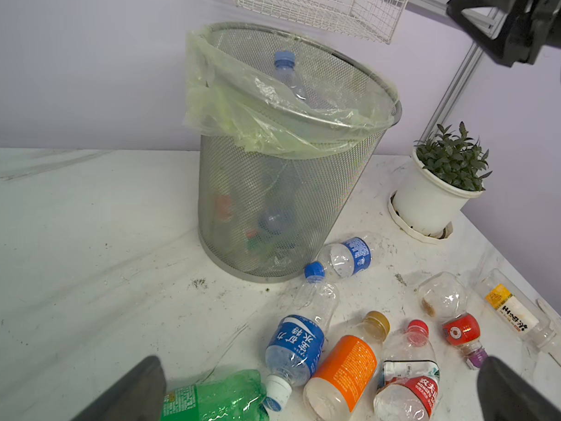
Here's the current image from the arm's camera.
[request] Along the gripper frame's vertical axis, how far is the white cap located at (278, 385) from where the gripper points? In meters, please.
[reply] 0.237 meters down
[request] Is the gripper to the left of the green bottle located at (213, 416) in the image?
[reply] no
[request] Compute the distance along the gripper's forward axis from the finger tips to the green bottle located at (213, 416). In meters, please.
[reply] about 0.115 meters
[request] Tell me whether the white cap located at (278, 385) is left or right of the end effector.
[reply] left
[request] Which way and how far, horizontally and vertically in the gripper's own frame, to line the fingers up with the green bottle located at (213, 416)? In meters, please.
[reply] 0.101 meters to the left and 0.216 meters down
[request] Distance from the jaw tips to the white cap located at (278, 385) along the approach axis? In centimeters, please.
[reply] about 15.8 centimeters
